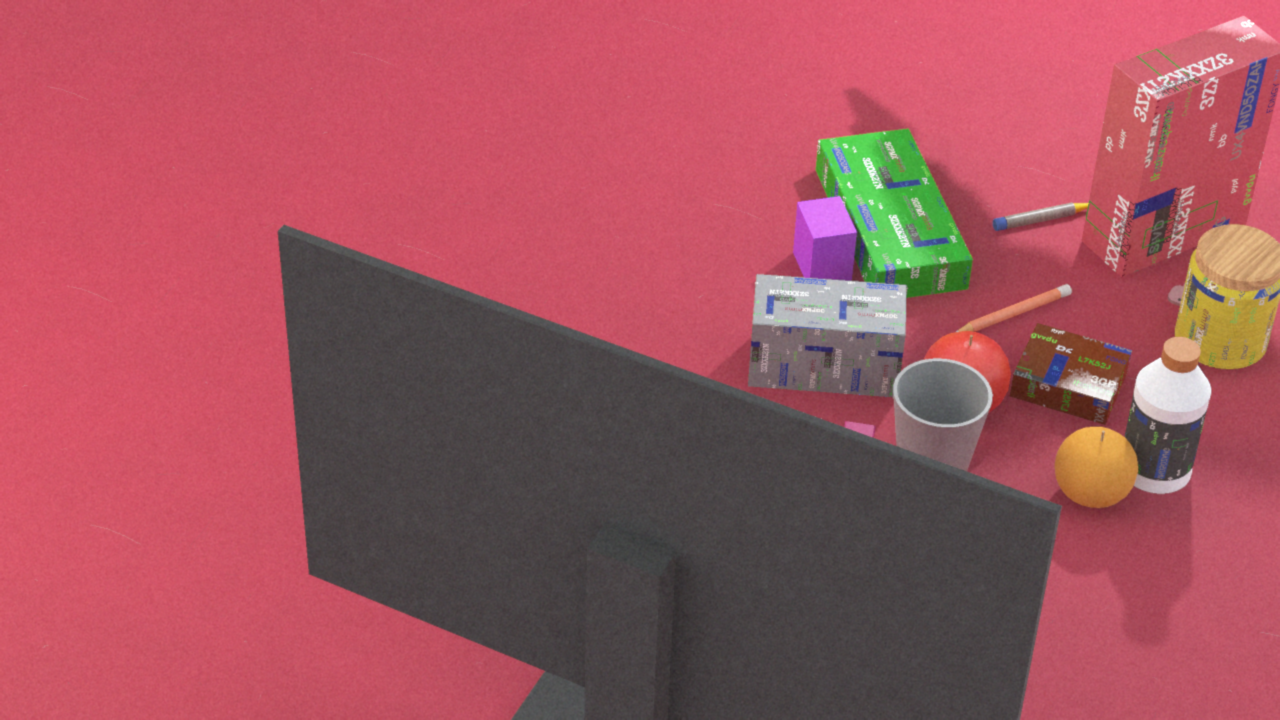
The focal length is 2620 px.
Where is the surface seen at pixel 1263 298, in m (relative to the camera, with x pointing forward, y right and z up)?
(2.271, 0.541, 0.053)

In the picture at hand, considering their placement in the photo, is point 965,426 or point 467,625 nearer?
point 467,625

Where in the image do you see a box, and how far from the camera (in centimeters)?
(827, 335), 225.1 centimeters

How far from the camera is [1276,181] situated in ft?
8.296

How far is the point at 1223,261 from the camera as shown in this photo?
2.273 metres

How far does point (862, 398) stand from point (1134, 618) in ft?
1.061

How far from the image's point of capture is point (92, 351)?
91.04 inches

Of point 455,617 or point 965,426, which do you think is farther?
point 965,426

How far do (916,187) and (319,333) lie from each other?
81.2 cm

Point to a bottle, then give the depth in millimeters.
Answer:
(1168, 417), 2157 millimeters

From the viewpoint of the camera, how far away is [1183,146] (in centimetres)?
234.3

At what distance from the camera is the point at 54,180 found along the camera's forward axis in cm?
248.3

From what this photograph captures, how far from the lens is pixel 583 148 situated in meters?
2.539

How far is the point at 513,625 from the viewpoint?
191.5cm

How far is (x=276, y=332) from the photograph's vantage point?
7.665ft

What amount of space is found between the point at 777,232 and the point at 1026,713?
1.962ft

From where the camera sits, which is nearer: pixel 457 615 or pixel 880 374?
pixel 457 615

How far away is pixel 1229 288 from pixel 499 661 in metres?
0.719

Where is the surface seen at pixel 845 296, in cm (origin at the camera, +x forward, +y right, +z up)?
(227.7, 17.9, 5.5)
